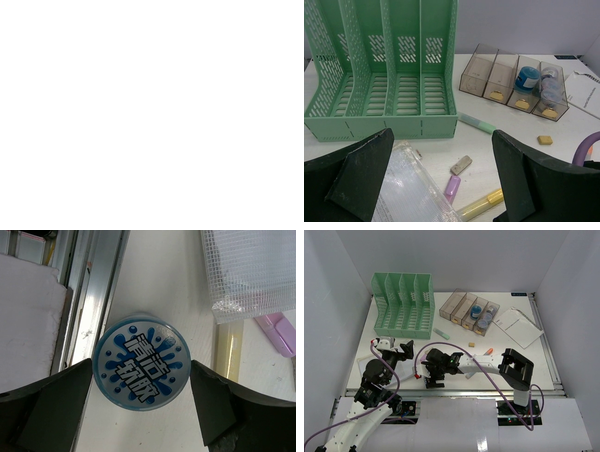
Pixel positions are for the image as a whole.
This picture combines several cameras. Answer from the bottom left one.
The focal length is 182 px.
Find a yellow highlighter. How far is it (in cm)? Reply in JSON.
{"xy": [226, 345], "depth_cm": 17.9}
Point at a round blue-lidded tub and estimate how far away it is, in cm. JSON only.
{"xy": [138, 378], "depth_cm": 13.2}
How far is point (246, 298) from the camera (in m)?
0.16
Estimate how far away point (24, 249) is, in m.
0.16
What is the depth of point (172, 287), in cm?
17.5
